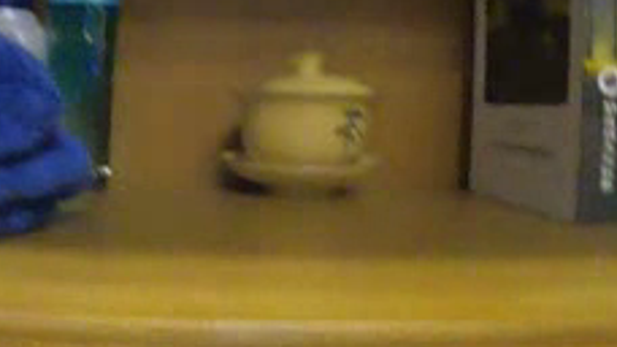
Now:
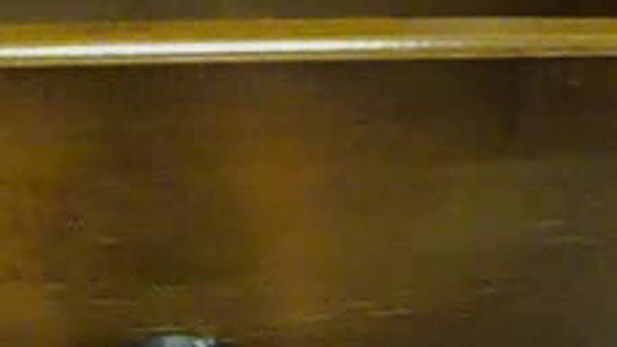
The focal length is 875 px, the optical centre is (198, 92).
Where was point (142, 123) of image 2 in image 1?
moved
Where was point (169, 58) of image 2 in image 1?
moved
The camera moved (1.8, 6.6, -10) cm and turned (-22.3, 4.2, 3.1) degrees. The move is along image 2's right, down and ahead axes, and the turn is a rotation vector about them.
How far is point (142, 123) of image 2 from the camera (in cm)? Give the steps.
Match in image 1: it moved, so can't triangulate
Estimated depth ≈ 12.7 cm
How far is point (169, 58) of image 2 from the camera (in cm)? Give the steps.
Match in image 1: it moved, so can't triangulate
Estimated depth ≈ 12.4 cm
